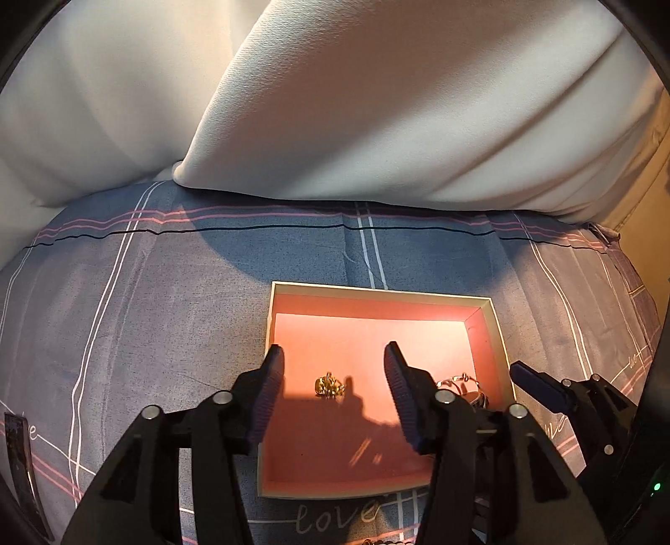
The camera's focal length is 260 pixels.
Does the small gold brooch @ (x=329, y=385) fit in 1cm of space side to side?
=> no
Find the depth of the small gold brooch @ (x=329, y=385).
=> 19.4cm
